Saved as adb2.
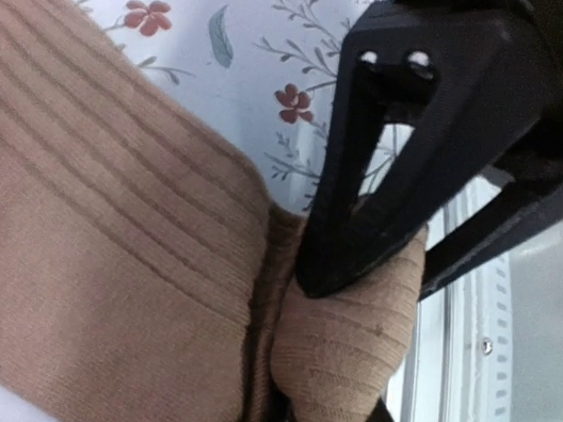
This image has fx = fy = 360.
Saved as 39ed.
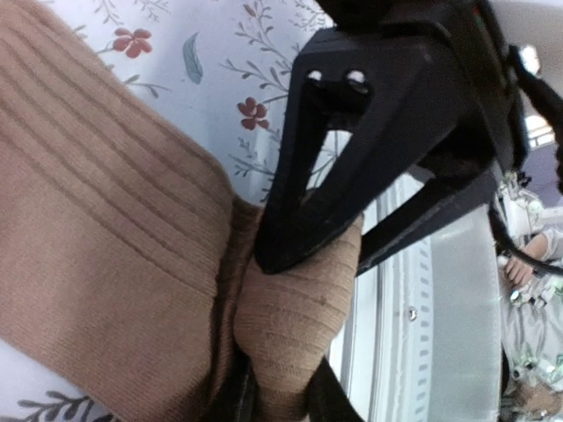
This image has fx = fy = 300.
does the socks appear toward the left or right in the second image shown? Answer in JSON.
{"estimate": "left"}
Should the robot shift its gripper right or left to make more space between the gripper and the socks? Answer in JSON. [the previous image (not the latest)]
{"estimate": "right"}
